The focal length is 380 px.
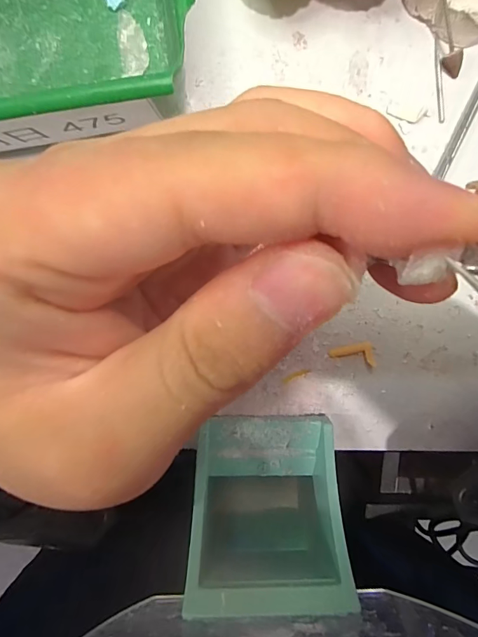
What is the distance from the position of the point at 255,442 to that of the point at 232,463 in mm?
18

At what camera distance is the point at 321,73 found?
7.98 inches

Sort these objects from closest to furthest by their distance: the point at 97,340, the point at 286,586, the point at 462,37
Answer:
1. the point at 97,340
2. the point at 286,586
3. the point at 462,37

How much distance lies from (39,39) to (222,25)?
0.092m

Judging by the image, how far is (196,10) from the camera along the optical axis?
0.200 metres

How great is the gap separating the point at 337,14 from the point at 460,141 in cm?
9.5

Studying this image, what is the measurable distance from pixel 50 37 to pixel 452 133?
216 mm

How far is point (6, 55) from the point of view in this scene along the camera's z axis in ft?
0.648

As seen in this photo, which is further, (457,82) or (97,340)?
(457,82)

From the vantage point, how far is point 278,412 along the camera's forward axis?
0.223 m

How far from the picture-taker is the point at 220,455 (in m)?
0.217

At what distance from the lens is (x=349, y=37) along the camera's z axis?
20.1cm

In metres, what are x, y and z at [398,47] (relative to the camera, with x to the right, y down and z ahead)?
(0.087, -0.145, 0.202)

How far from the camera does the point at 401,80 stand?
0.669ft

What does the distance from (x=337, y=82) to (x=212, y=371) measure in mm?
201

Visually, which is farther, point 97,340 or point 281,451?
point 281,451

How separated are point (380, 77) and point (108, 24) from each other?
0.143 meters

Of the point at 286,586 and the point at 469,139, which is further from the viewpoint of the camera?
the point at 469,139

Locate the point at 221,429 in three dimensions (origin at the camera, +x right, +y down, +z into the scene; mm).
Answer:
(-9, 63, 214)

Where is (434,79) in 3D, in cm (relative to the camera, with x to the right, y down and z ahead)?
(10.7, -12.9, 20.3)

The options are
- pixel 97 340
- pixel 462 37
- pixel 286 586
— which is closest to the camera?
pixel 97 340

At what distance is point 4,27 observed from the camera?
0.641ft

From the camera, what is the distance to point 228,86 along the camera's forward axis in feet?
0.665
